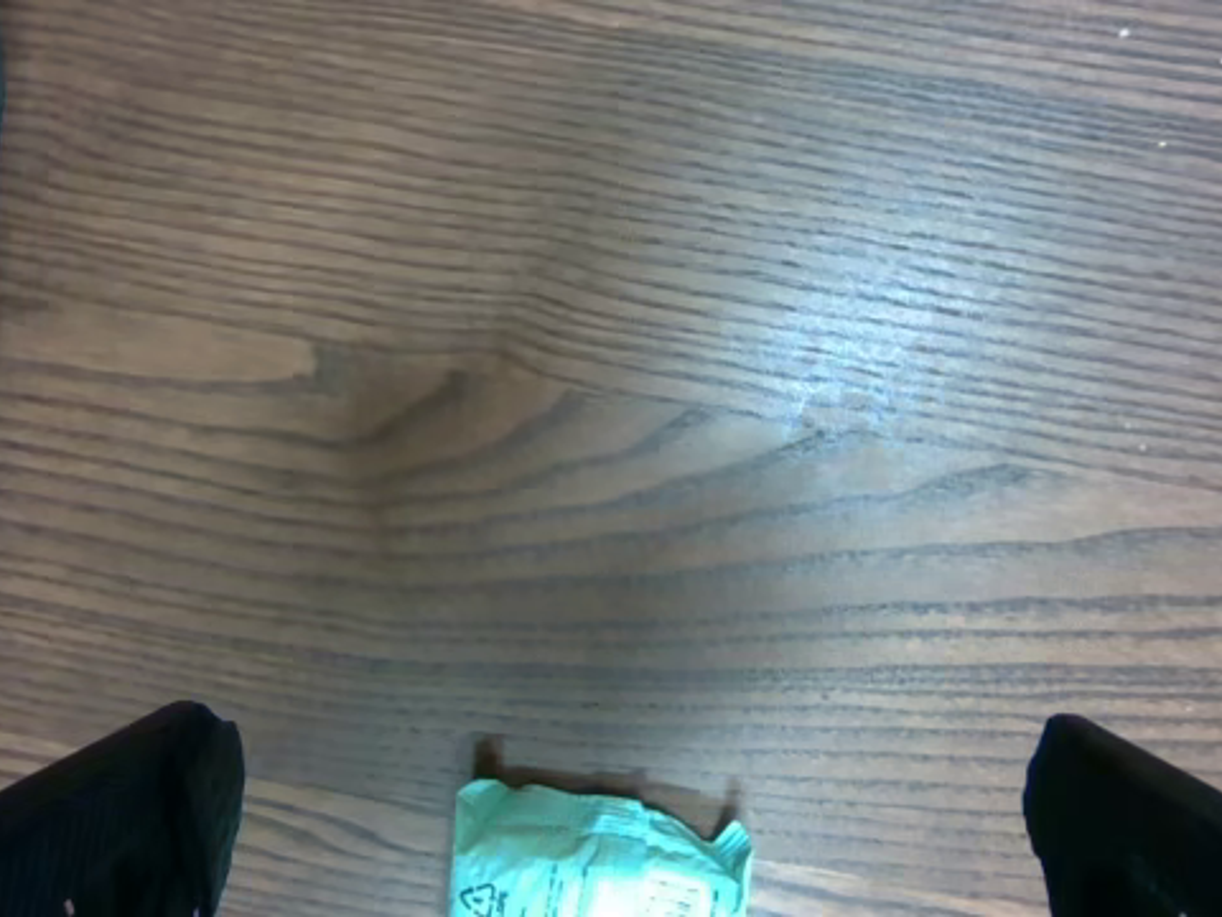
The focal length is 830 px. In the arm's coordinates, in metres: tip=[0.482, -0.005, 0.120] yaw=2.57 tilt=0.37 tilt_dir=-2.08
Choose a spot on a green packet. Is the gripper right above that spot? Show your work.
Green packet: at (563, 854)
Going straight down, the gripper lands at: (630, 546)
Offset right in the image ≈ -0.016 m
Offset up in the image ≈ -0.077 m
Image right, in the arm's axes = (cos(yaw), sin(yaw)) = (cos(2.57), sin(2.57)) = (-0.841, 0.541)
Image up, in the arm's axes = (-sin(yaw), cos(yaw)) = (-0.541, -0.841)
Move = offset right * image right + offset up * image up = -0.016 * (-0.841, 0.541) + (-0.077) * (-0.541, -0.841) = (0.055, 0.056) m
Goal = tip + move = (0.482, -0.005) + (0.055, 0.056) = (0.537, 0.051) m
Length of the move = sqrt(0.055^2 + 0.056^2) = 0.078 m
Lined up (within 0.02 m)? 0.078 >= 0.02, so no
